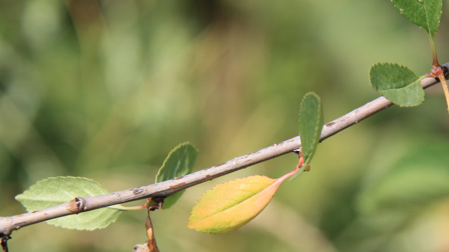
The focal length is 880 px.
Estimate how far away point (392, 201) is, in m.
0.397
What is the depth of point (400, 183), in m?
0.381
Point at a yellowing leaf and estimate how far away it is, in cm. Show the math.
Location: (232, 203)
Edge pixels: (188, 226), (291, 174)
Apparent size = √((291 - 188)² + (226 - 174)²) = 115 px
Actual size ≈ 2.7 cm
Distance = focal length × actual size / apparent size = 880 × 2.7 / 115 = 20.7 cm
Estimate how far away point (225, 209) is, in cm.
20.8
